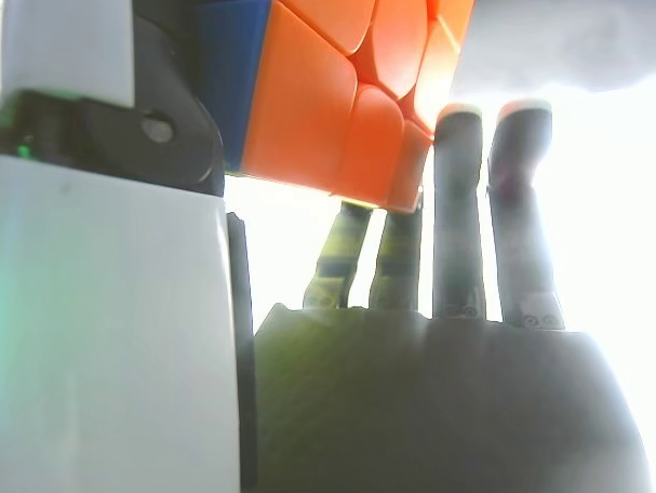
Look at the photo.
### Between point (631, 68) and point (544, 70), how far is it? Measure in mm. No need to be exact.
77 millimetres

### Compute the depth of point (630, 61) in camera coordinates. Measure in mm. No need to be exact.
293 millimetres

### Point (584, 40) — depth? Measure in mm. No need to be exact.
310 millimetres

